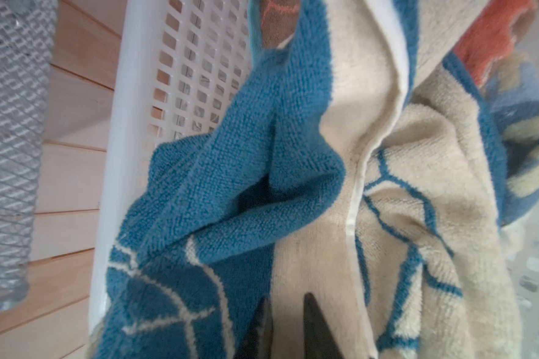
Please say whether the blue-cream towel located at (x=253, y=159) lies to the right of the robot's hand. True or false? False.
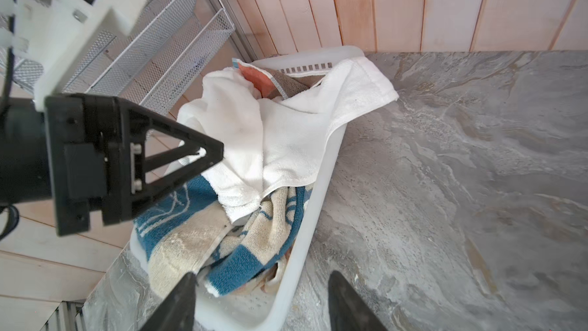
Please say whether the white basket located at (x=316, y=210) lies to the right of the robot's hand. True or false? True.
